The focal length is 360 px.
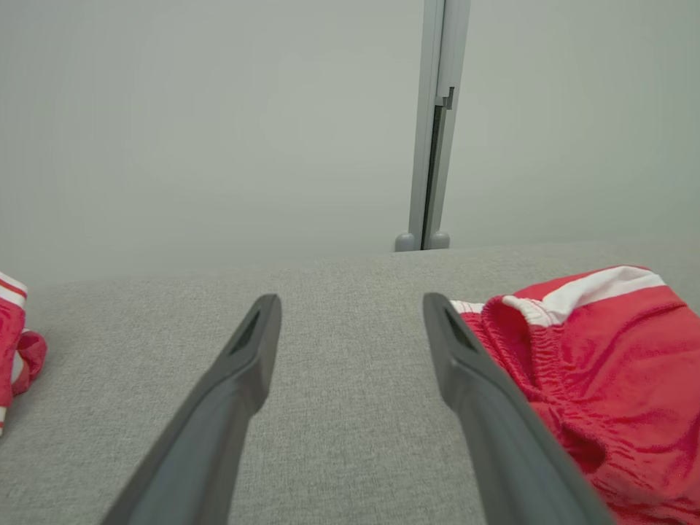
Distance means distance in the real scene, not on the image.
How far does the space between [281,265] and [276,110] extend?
1.098 feet

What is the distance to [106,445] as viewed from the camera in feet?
0.635

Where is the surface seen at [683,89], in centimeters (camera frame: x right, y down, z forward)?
(61.5, -32.2, 63.0)

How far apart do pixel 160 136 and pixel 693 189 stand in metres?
1.062

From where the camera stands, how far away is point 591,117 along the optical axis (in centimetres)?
64.6

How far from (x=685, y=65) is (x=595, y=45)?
7.47 inches

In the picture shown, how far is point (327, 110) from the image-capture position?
61.0 centimetres

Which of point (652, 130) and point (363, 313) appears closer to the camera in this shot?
point (363, 313)

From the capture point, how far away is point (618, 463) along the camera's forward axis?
130 millimetres

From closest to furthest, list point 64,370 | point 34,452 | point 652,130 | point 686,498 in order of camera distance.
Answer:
point 686,498, point 34,452, point 64,370, point 652,130

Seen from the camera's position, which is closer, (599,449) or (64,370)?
(599,449)

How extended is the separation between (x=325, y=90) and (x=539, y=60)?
0.361 meters

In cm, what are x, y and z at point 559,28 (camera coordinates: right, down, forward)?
(33.9, -38.1, 57.3)

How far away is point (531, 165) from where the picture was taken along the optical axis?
68.5cm

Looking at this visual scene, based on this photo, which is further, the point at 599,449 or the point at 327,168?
the point at 327,168

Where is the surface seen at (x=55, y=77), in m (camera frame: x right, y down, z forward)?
(-0.443, -0.279, 0.544)

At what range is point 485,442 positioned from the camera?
64 mm

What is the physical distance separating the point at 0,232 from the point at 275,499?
0.787 meters

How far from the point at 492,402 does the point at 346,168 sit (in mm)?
626

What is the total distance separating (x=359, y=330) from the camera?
0.889 feet

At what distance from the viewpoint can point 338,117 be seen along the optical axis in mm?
617

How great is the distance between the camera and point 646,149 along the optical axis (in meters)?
0.684

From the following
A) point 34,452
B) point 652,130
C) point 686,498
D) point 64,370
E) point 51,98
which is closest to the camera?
point 686,498
